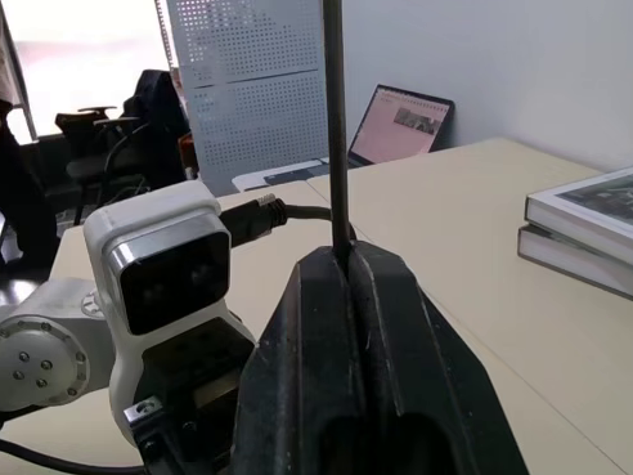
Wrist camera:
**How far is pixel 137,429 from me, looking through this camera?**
around 175 millimetres

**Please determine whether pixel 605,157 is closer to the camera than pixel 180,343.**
no

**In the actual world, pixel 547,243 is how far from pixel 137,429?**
around 457 millimetres

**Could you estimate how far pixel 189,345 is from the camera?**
around 198 millimetres

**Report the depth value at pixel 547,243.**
around 519 millimetres

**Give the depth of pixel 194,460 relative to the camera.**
around 175 millimetres

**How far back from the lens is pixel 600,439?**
around 331 millimetres

